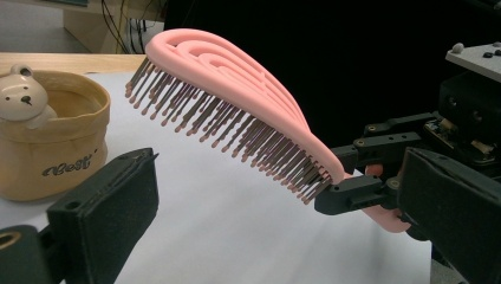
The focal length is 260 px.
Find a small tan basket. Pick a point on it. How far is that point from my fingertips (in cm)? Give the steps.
Where the fingertips would meet: at (272, 159), depth ≈ 11.4 cm
Small tan basket: at (53, 136), depth ≈ 17.2 cm
Forward = object depth − fingertip depth = 17.2 − 11.4 = 5.8 cm
Right of the fingertips ≈ -14.3 cm
Down from the fingertips ≈ -1.1 cm
Straight-line distance = √(forward² + right² + down²) = √(5.8² + (-14.3)² + (-1.1)²) = 15.5 cm
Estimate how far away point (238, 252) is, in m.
0.235
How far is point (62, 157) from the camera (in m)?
0.187
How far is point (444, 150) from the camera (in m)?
0.164
